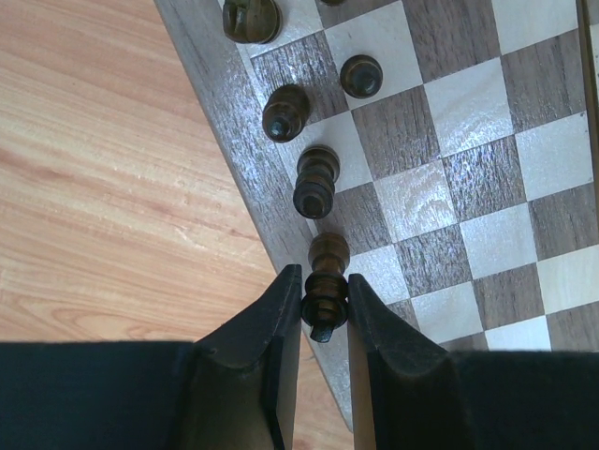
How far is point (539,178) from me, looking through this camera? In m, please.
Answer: about 0.162 meters
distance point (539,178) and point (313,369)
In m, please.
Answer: about 0.162 meters
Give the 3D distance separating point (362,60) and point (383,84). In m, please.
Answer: about 0.015 meters
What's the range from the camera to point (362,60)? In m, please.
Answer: about 0.143 meters
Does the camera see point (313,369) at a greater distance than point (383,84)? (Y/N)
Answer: Y
